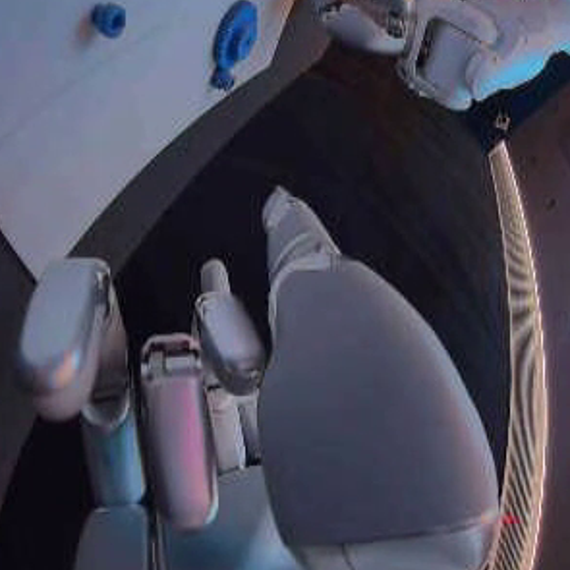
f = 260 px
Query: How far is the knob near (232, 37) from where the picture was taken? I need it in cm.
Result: 21.0 centimetres
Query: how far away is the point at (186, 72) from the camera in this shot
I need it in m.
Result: 0.195 metres
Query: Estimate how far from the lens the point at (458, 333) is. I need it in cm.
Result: 110.5 centimetres
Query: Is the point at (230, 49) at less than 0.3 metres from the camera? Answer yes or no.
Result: yes
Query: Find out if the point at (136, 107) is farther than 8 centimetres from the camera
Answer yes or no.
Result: yes
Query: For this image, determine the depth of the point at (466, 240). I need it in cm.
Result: 140.2 centimetres
